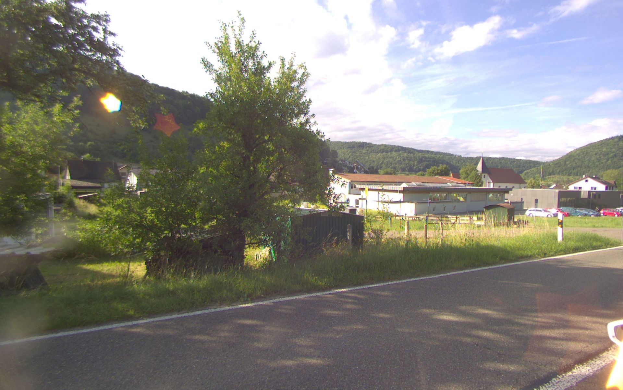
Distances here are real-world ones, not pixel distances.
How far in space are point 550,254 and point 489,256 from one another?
2.27 metres

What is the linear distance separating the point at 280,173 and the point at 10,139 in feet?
26.7

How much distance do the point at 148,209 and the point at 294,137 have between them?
3429 millimetres

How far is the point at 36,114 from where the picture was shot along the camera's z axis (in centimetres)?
969

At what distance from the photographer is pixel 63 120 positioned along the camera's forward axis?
34.4 ft

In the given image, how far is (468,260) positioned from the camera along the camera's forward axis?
287 inches

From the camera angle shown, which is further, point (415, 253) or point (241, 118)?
point (415, 253)

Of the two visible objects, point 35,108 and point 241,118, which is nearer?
point 241,118

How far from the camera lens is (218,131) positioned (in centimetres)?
706

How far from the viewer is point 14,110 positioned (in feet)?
30.8

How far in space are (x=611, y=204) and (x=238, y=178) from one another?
3737 inches

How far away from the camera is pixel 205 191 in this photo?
5437 millimetres

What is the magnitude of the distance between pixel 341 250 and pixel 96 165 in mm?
88306

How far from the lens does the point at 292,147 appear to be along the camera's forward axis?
7527 mm

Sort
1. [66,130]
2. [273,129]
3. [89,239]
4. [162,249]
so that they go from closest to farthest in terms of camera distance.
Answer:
[162,249] → [273,129] → [66,130] → [89,239]

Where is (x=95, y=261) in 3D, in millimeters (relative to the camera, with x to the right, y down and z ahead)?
(-8024, 2244, 11747)

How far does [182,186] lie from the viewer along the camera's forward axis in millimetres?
6161

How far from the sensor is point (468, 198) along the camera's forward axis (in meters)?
67.4

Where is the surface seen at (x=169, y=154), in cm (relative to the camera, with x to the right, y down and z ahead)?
(-304, -86, 673)

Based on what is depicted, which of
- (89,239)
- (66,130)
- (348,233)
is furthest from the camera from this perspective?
(89,239)

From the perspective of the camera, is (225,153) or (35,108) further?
(35,108)

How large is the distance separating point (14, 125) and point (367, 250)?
35.5 ft

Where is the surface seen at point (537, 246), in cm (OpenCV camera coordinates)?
(646, 136, 923)
